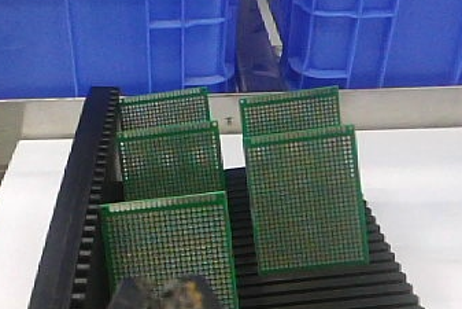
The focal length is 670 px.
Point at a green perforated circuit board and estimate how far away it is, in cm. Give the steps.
Position in the image: (305, 188)
Opposite edges: (298, 132), (315, 267)
Size in the image = sqrt((315 - 298)^2 + (267 - 132)^2) = 136 px
True size: about 7.4 cm
Depth = focal length * true size / size in the image = 670 * 7.4 / 136 = 36.5 cm
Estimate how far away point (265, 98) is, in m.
0.407
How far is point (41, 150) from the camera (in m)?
0.573
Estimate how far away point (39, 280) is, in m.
0.261
